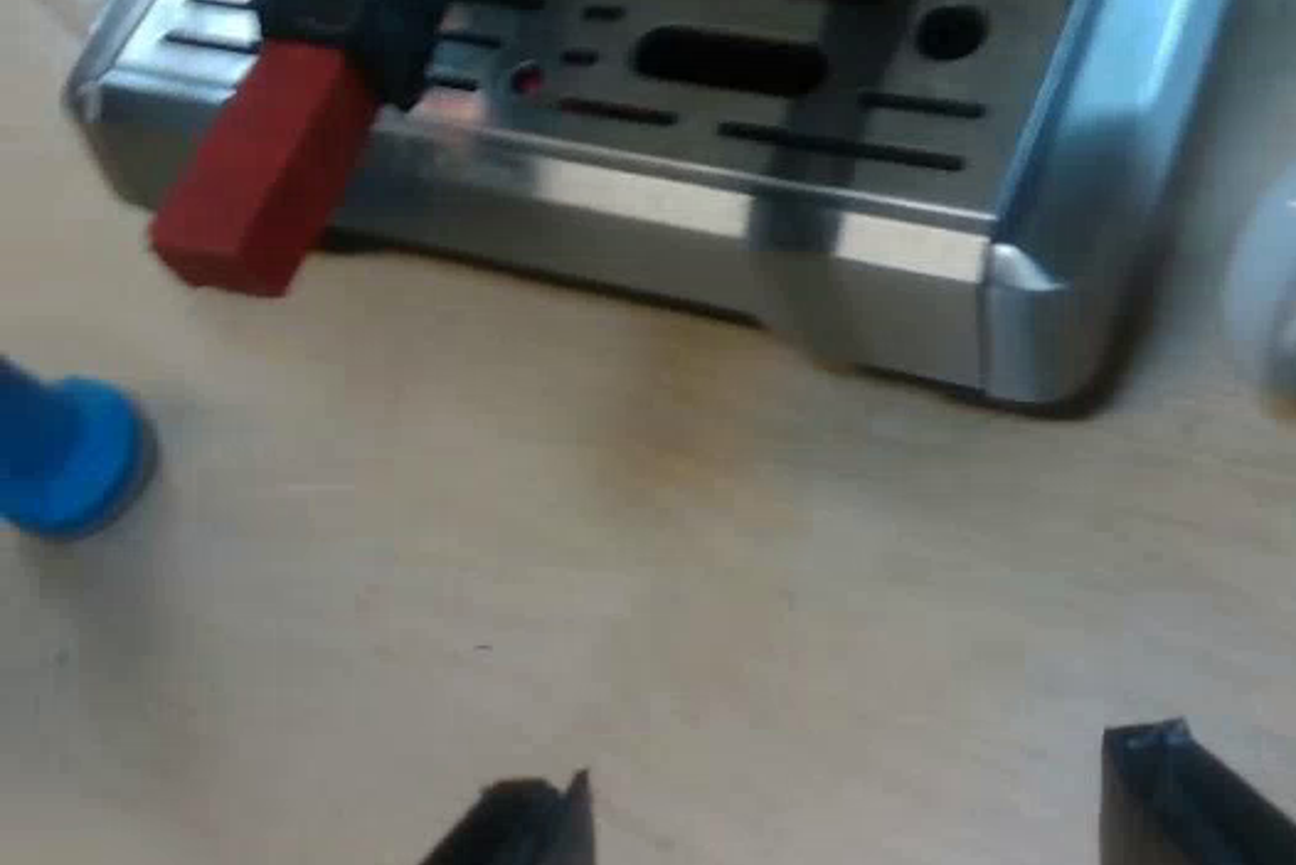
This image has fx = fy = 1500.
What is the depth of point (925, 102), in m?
0.37
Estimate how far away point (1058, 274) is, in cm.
34.7
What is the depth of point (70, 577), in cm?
44.4
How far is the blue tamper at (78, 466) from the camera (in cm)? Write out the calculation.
Actual size: about 4.8 cm
Endpoints: (78, 378), (78, 536)
Apparent size = 536 - 378 = 158 px
Depth = focal length * actual size / apparent size = 1500 * 4.8 / 158 = 45.6 cm
